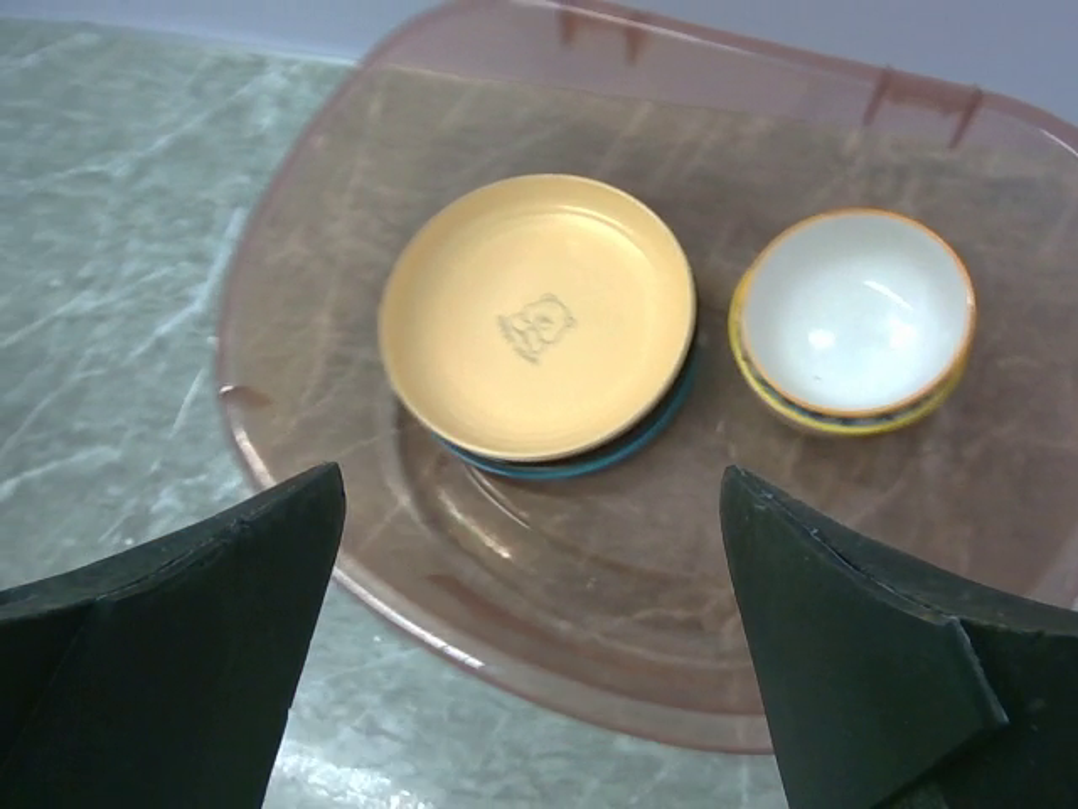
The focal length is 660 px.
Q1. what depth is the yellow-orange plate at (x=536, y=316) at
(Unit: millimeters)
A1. 438 mm from the camera.

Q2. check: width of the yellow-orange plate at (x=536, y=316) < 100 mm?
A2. no

